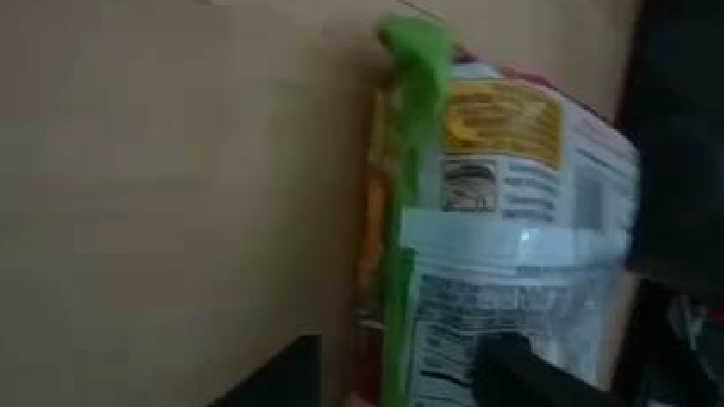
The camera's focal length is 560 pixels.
how far sideways is the packet @ (500, 202) from the tool tip
=> 16 millimetres to the right
By how much, and which way, is the barcode @ (588, 183) off to the side of the gripper?
=> 40 millimetres to the right
What is the depth gap between the gripper fingertips and the barcode @ (588, 183), along the approach direction only?
=> about 23 millimetres
What depth does the camera see the packet @ (500, 202) at?
=> about 98 millimetres
